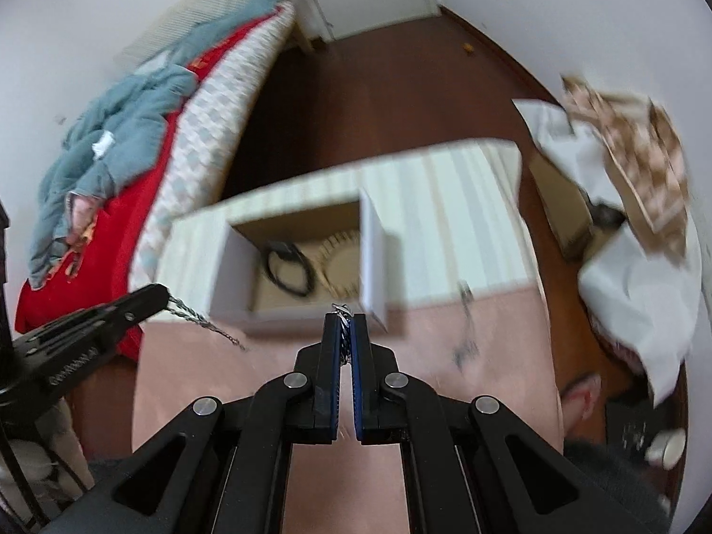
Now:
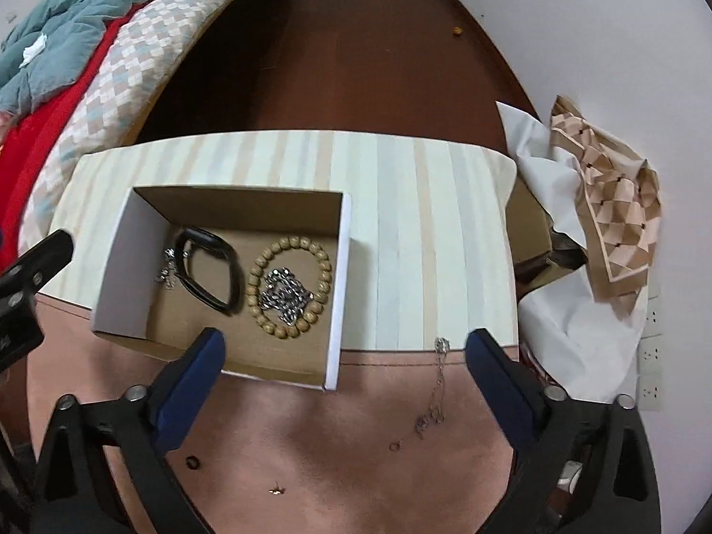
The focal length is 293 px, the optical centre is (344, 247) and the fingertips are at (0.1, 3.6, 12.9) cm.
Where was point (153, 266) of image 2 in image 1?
[249, 277]
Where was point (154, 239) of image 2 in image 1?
[248, 259]
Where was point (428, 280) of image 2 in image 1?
[446, 244]
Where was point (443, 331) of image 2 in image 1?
[463, 277]
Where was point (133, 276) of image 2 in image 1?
[235, 286]
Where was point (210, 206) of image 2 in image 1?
[282, 226]
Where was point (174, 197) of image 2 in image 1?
[259, 227]
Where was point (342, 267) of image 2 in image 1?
[368, 242]
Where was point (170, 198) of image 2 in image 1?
[256, 228]
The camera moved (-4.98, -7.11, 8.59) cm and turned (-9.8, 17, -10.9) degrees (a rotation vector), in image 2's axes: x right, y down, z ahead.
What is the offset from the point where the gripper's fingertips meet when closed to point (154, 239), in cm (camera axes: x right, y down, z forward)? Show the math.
Same point in image 1: (248, 259)
Lens distortion: significant, but it mostly cancels in the depth
With the camera's turn undone = (248, 259) rotated by (9.8, -17, 10.9) degrees = (140, 175)
Disparity in y = 175 - 239 = -64 px
Pixels from centre = 175 - 247 = -72 px
Depth = (focal length * move down - pixels from centre * move ahead) / disparity = (293 * (-7.11) - (-72) * 8.59) / (-64) = (-2083.23 - (-618.48)) / (-64) = -1464.75 / (-64) = 22.9 cm
Right of the camera ~ -17.5 cm
Down from the camera ~ -0.7 cm
From the fingertips = (right, down, depth) - fingertips = (-17.5, -0.7, 22.9) - (0.1, 3.6, 12.9) = (-17.6, -4.3, 10.0) cm
Between the fingers? no
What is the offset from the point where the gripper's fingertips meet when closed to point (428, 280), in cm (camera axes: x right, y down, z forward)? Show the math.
Same point in image 1: (446, 244)
Lens distortion: small
With the camera's turn undone = (446, 244) rotated by (9.8, -17, 10.9) degrees = (360, 205)
Disparity in y = 205 - 280 = -75 px
Pixels from centre = 205 - 247 = -42 px
Depth = (focal length * move down - pixels from centre * move ahead) / disparity = (293 * (-7.11) - (-42) * 8.59) / (-75) = (-2083.23 - (-360.78)) / (-75) = -1722.45 / (-75) = 23.0 cm
Right of the camera ~ 6.8 cm
Down from the camera ~ 2.6 cm
From the fingertips = (right, down, depth) - fingertips = (6.8, 2.6, 23.0) - (0.1, 3.6, 12.9) = (6.7, -1.0, 10.1) cm
Between the fingers? no
